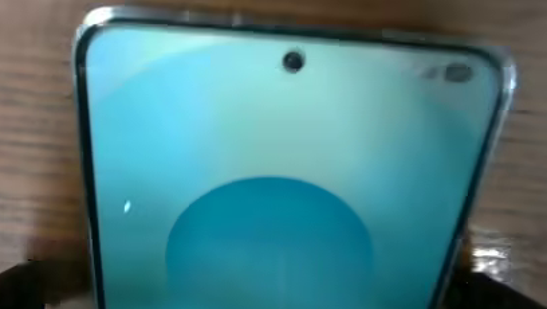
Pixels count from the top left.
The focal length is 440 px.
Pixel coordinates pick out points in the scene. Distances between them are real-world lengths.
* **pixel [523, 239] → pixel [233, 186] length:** 6.5 centimetres.
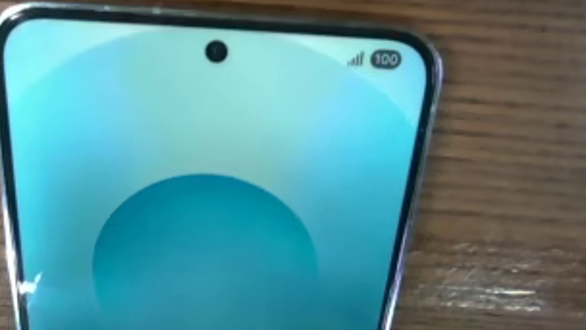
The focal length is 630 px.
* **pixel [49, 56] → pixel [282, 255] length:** 5.2 centimetres.
